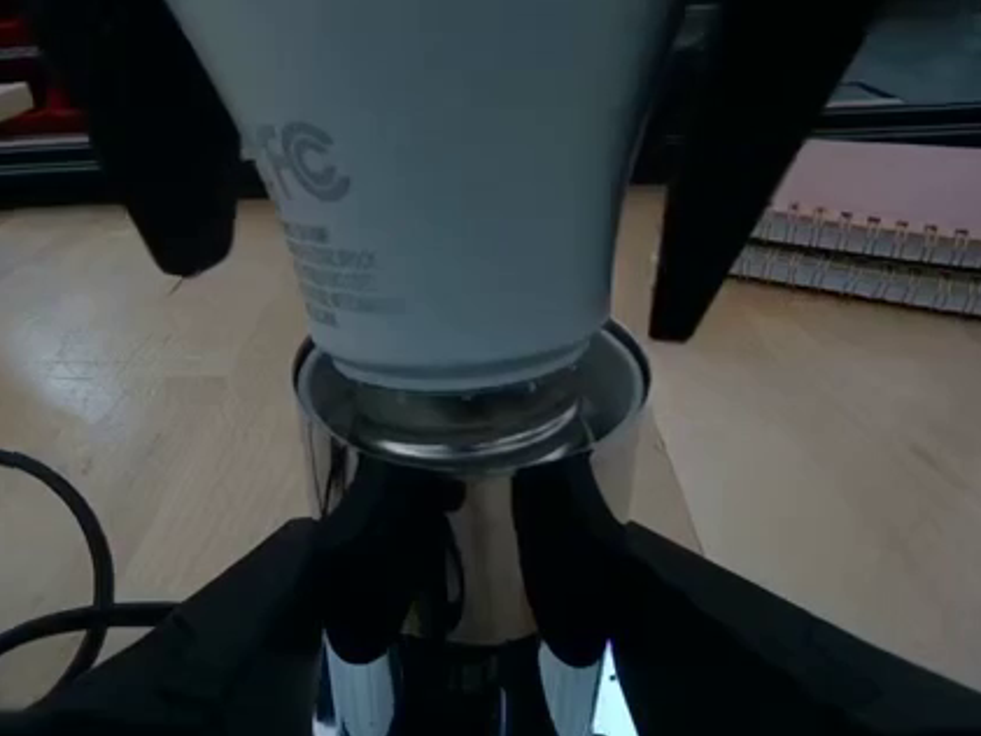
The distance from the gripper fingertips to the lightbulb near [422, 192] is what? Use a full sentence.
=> Measured from the fingertips, the lightbulb near [422, 192] is 5.8 cm away.
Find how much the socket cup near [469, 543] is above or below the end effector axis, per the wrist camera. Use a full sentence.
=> For the arm to point straight at the socket cup near [469, 543], its up/down shift in the gripper's own frame is 1.3 cm up.
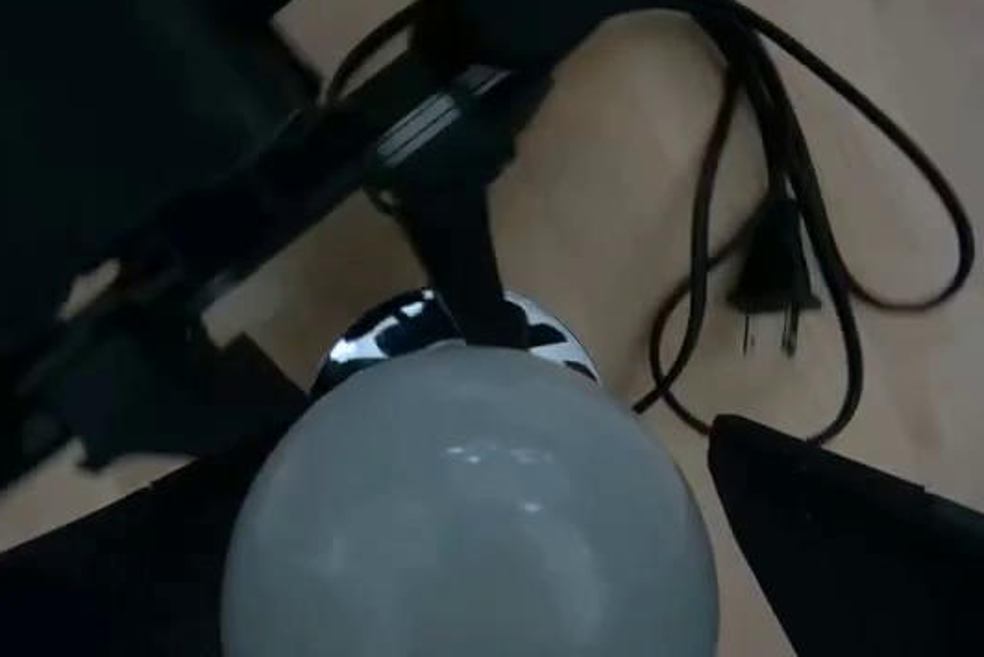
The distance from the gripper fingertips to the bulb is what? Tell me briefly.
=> Measured from the fingertips, the bulb is 4.3 cm away.
